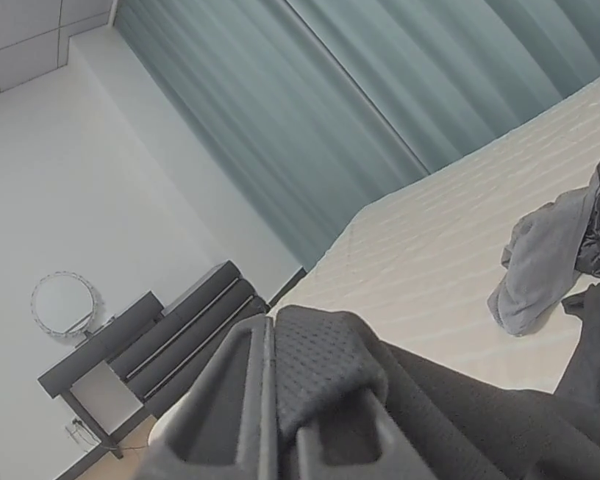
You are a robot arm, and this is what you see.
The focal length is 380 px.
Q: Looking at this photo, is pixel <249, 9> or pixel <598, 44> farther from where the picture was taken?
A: pixel <249, 9>
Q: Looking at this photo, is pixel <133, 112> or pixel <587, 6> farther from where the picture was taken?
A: pixel <133, 112>
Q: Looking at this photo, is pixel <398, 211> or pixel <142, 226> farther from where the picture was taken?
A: pixel <142, 226>
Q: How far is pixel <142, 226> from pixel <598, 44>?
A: 10.5 feet
